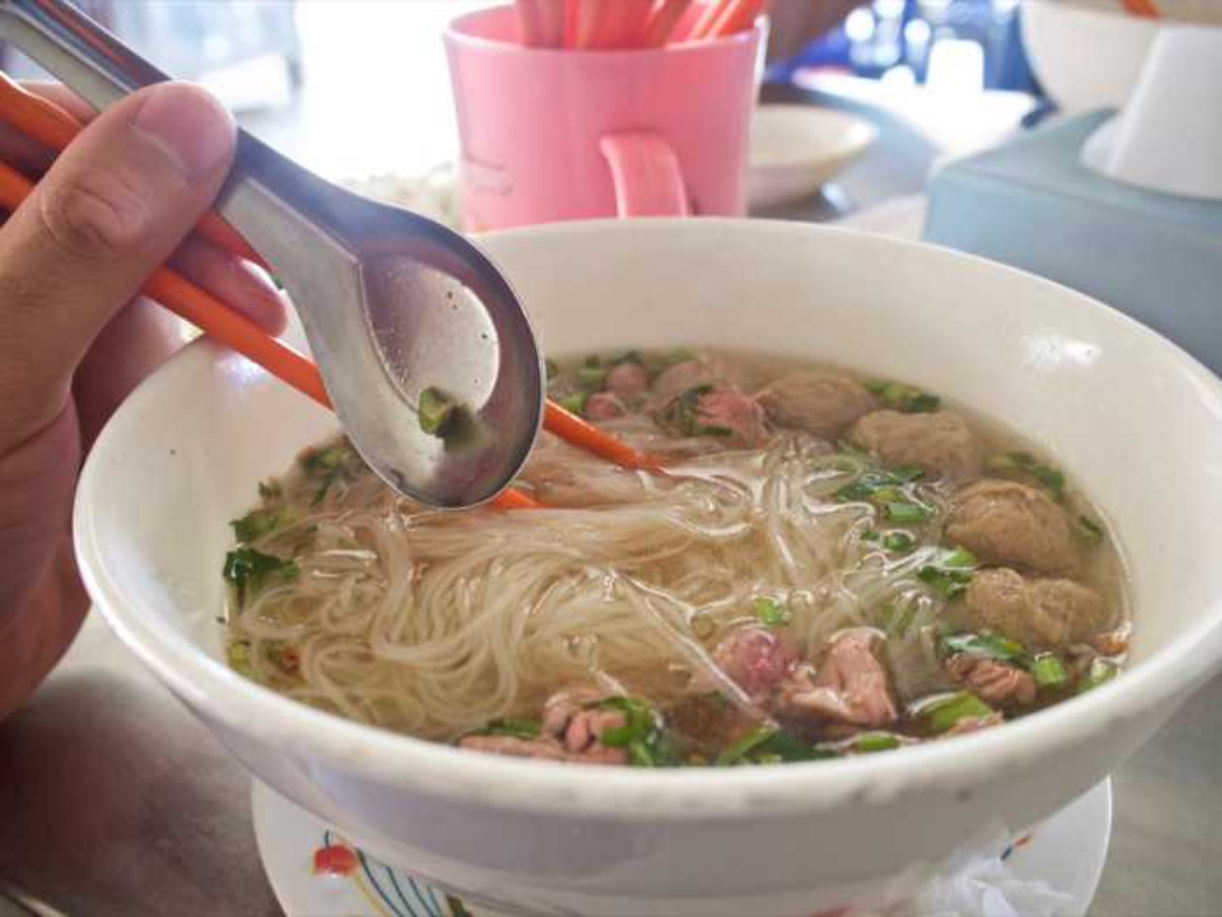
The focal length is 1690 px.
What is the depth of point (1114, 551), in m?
0.303
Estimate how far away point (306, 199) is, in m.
0.284
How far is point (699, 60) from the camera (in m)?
0.388
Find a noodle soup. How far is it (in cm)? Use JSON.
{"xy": [693, 575], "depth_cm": 31.2}
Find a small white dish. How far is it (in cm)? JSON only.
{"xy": [800, 151], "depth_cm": 55.0}
